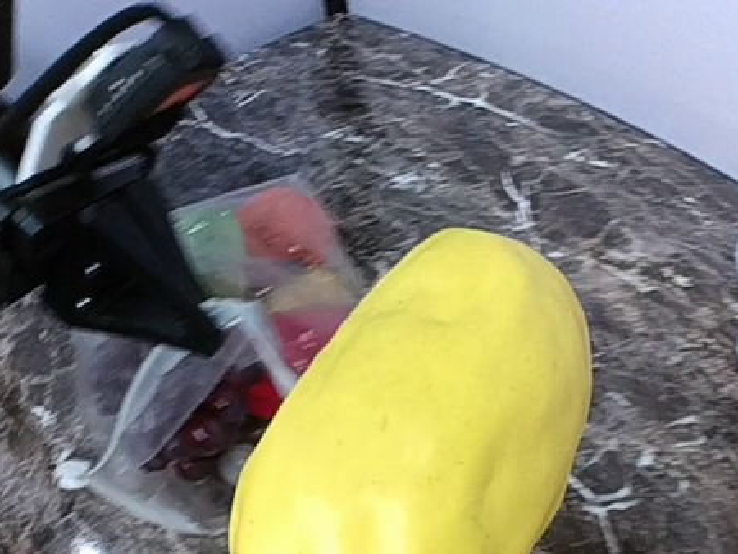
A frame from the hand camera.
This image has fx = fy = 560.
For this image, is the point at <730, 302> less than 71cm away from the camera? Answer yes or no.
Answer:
yes
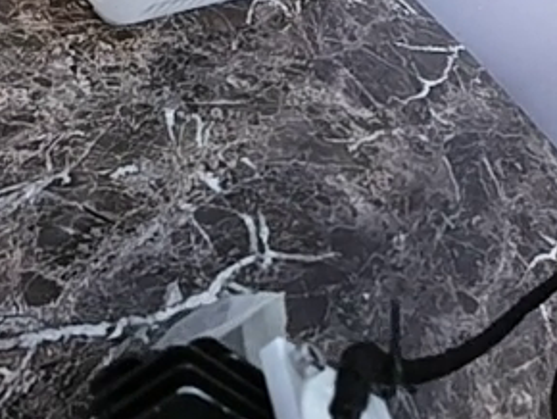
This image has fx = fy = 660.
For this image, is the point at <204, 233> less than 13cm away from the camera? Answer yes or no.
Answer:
no
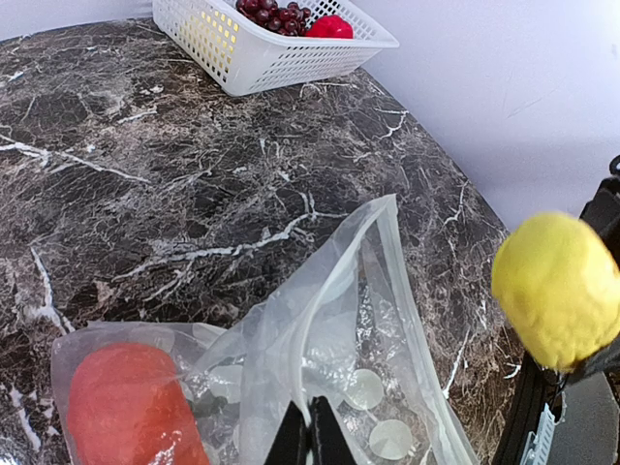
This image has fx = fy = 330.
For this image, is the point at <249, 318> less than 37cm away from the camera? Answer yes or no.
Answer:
yes
